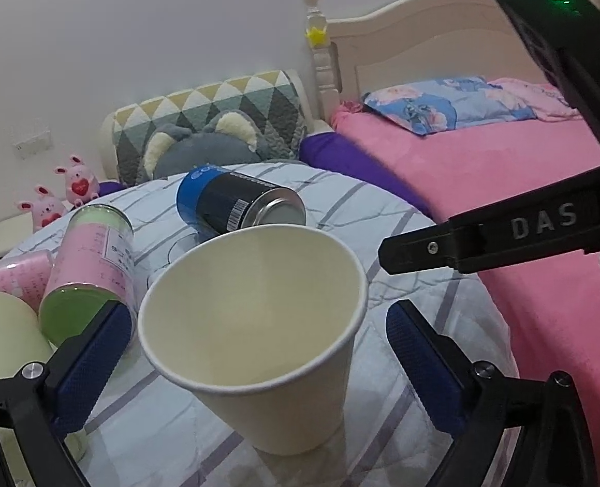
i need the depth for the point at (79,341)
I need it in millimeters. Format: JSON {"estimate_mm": 76}
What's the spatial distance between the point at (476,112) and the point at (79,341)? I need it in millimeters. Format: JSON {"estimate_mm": 1187}
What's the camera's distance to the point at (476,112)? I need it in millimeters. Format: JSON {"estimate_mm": 922}
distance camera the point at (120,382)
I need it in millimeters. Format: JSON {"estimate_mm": 162}
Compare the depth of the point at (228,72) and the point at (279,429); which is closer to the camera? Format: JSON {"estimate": "point at (279,429)"}
